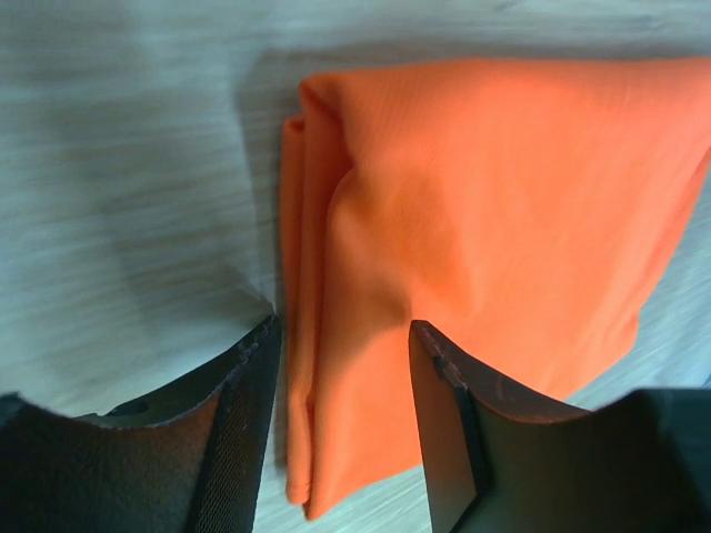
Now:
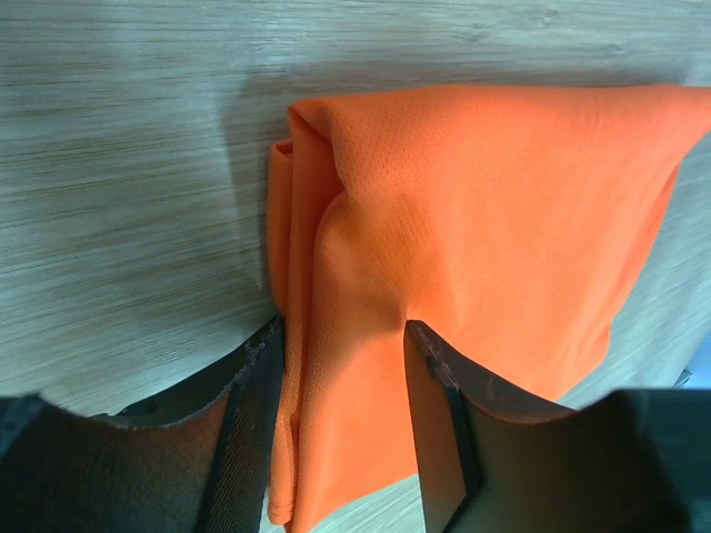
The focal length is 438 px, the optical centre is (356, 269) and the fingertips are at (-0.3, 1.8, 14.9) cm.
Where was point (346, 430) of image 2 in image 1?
[362, 415]
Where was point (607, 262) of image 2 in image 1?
[635, 246]
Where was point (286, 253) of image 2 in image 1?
[300, 231]
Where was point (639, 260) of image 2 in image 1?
[669, 246]
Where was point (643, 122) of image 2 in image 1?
[674, 98]
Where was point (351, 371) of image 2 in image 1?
[366, 354]
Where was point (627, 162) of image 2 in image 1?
[659, 139]
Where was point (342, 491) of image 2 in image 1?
[359, 474]
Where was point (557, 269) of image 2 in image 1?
[582, 251]
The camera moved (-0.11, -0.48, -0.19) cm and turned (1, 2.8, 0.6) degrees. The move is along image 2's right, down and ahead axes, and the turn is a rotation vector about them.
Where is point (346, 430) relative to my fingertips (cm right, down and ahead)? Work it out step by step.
In image 1: (362, 415)
Lens distortion: small
Without the rotation = (362, 415) rotated by (-1, -2.8, -0.6) degrees = (342, 424)
Parallax in y = 424 − 430 = -6 px, too small to triangulate
Estimated depth ≈ 16.8 cm
Right of the camera = (x − centre x) × depth / focal length = (346 − 356) × 16.8 / 438 = -0.4 cm
Down from the camera = (y − centre y) × depth / focal length = (430 − 269) × 16.8 / 438 = 6.2 cm
Offset = (right, down, depth) − fingertips = (-0.4, 6.2, 16.8) − (-0.3, 1.8, 14.9) = (-0.1, 4.4, 1.9) cm
Between the fingers? no
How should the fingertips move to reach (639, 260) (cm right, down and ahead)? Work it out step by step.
In image 1: (669, 246)
Lens distortion: small
Without the rotation = (669, 246) rotated by (-1, -2.8, -0.6) degrees = (637, 251)
Parallax in y = 251 − 260 = -9 px, too small to triangulate
Estimated depth ≈ 25.8 cm
Right of the camera ≈ 16.9 cm
Down from the camera ≈ -0.5 cm
Offset = (right, down, depth) − fingertips = (16.9, -0.5, 25.8) − (-0.3, 1.8, 14.9) = (17.2, -2.3, 10.9) cm
Between the fingers? no
